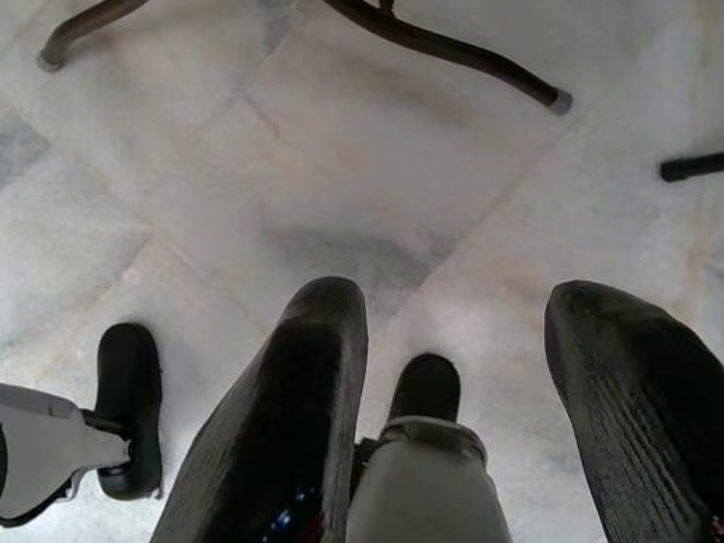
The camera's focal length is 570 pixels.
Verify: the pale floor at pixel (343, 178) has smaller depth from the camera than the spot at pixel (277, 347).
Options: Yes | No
No

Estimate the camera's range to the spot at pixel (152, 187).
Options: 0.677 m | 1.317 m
0.677 m

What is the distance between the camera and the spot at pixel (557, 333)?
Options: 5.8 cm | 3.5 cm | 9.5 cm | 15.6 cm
9.5 cm

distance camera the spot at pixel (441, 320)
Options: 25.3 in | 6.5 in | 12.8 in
25.3 in

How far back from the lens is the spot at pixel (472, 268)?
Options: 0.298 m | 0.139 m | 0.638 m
0.638 m

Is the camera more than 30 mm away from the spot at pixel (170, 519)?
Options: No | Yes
Yes

